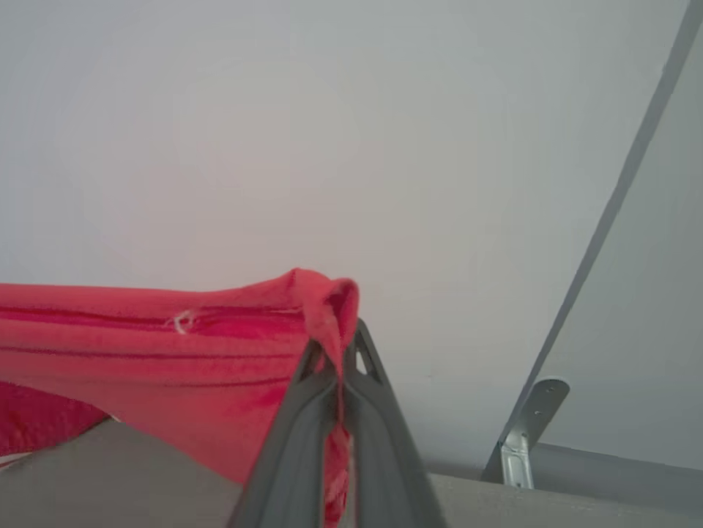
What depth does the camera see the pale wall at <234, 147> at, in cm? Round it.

34cm

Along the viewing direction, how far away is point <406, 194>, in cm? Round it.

32cm

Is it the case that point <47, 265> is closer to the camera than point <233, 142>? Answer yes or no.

no

